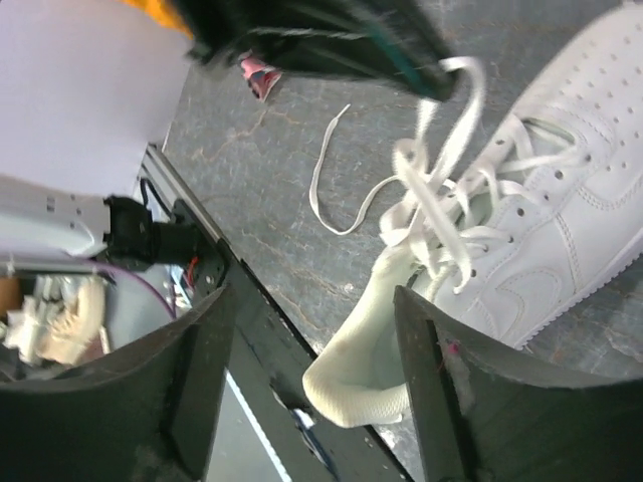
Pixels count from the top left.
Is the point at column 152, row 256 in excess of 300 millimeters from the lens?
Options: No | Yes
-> Yes
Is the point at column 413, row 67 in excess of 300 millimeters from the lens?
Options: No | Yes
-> No
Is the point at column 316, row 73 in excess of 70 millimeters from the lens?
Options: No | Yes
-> Yes
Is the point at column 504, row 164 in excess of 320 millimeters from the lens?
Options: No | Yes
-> No
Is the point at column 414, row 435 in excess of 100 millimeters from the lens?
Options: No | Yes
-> Yes
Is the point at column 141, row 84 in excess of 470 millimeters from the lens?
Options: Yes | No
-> Yes
